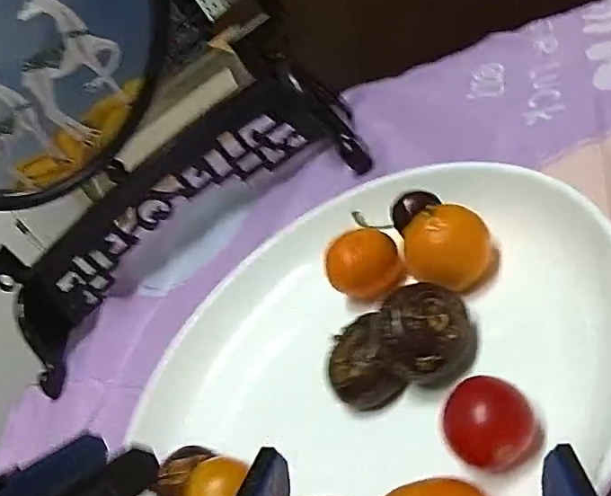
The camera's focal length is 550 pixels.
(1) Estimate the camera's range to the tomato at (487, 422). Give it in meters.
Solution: Close to 0.158 meters.
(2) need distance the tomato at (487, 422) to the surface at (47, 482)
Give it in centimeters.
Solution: ~19.7 centimeters
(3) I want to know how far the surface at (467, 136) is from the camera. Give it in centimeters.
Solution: Close to 37.1 centimeters.
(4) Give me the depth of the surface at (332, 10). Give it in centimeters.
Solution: Maybe 107.4 centimeters.
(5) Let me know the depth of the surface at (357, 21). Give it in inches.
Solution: 42.1 inches, roughly.
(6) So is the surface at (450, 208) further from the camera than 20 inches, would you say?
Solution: No
